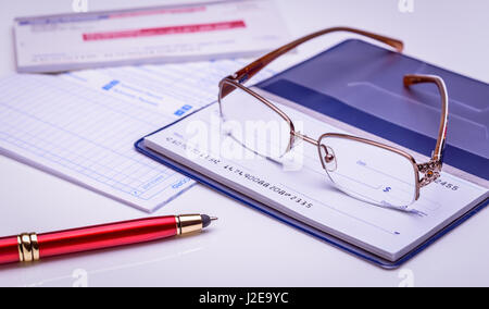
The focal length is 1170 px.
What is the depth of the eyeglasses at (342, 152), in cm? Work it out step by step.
Opposite edges: (219, 115), (448, 115)
Physical span ≈ 11.5 cm
Span in pixels = 448 − 219 = 229 px
Distance from the camera = focal length × physical span / span in pixels = 1170 × 11.5 / 229 = 58.8 cm
